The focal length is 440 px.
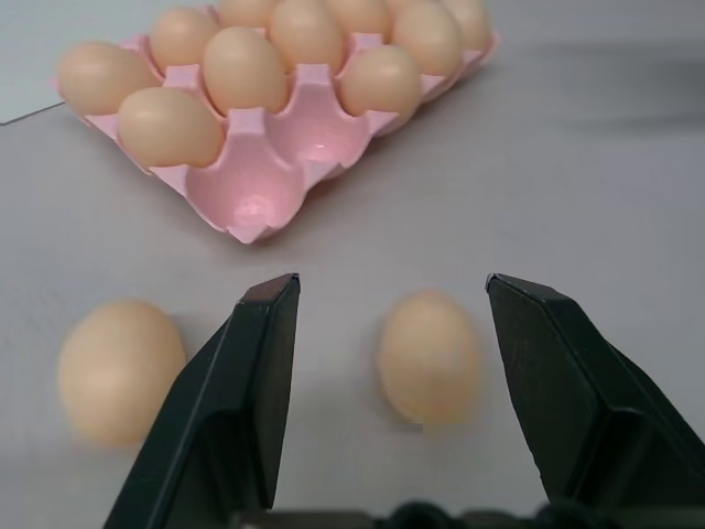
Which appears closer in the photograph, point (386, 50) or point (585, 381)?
point (585, 381)

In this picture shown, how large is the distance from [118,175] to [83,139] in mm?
34

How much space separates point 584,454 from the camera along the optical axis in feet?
0.213

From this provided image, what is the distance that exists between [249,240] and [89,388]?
7.3 centimetres

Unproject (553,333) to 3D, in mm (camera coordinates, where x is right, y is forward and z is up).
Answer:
(34, 73, -11)

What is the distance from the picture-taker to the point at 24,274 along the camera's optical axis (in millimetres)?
178

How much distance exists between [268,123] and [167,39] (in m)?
0.069

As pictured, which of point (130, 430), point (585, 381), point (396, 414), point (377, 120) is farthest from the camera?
point (377, 120)

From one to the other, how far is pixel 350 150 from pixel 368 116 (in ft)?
0.060

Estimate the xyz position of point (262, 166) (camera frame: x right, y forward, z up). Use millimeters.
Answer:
(-42, 202, 47)

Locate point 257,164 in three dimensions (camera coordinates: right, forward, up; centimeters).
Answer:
(-4.4, 20.1, 4.7)

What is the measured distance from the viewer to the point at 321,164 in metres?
0.189

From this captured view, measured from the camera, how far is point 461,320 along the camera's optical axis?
15.5cm

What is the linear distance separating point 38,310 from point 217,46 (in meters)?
0.138

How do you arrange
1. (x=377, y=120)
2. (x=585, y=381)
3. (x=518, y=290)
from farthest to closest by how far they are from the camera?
(x=377, y=120)
(x=518, y=290)
(x=585, y=381)

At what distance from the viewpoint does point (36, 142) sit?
220mm

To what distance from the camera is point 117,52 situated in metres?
0.199

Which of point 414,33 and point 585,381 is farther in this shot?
point 414,33

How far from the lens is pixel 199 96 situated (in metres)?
0.205

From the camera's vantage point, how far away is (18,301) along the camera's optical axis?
171 mm

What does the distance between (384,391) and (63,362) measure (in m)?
0.109

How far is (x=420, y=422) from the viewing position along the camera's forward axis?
15.1cm

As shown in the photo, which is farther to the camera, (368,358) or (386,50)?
(386,50)
